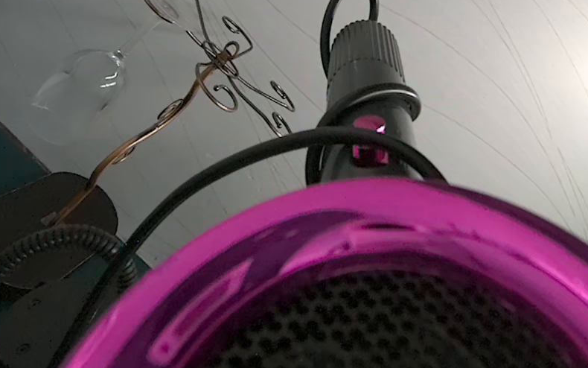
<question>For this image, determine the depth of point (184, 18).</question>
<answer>0.755 m.</answer>
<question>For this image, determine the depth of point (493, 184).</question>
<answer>0.791 m.</answer>
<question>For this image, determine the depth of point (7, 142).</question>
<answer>0.775 m.</answer>
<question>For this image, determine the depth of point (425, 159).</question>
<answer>0.095 m.</answer>
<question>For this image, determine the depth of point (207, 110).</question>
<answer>0.805 m.</answer>
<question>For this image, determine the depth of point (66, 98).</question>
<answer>0.557 m.</answer>
